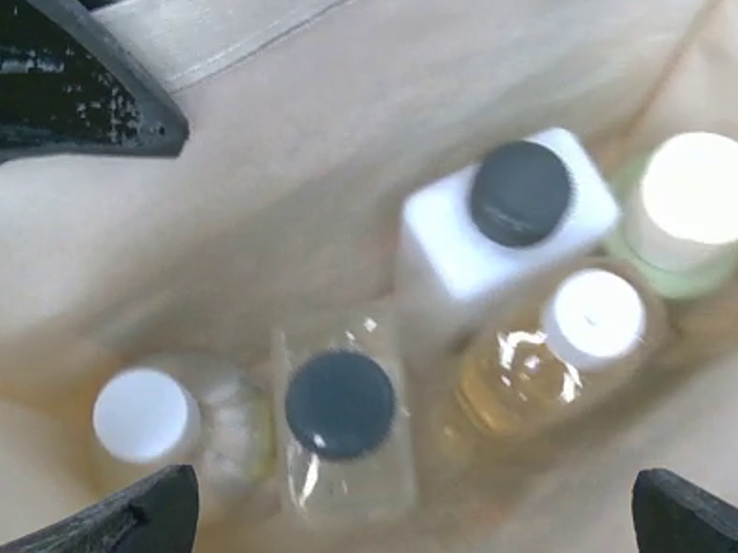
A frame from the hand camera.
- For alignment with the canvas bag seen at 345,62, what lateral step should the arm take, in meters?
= left 0.023
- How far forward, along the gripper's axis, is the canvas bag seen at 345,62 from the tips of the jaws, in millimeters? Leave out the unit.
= 137
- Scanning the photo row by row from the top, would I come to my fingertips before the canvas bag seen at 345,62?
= no
